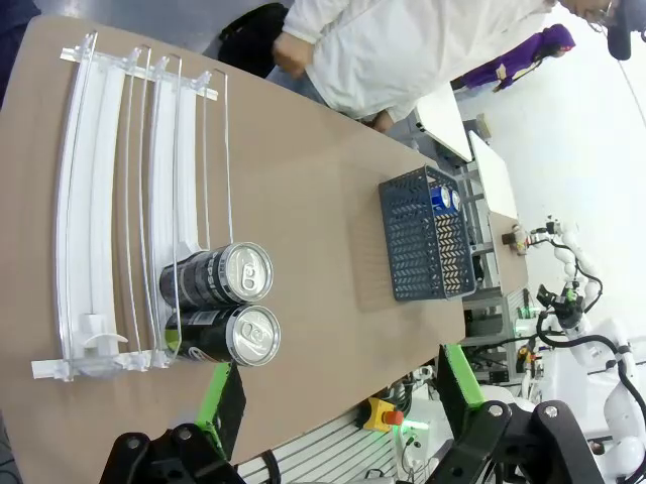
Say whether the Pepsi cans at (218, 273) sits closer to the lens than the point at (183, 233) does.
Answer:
Yes.
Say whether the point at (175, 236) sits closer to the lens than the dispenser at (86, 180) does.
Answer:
No.
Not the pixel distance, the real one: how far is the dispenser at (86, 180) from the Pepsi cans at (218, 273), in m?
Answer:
0.201 m.
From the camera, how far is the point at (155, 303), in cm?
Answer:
38.2 cm.
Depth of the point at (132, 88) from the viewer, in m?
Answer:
0.389 m.
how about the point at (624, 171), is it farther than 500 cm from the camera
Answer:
No.
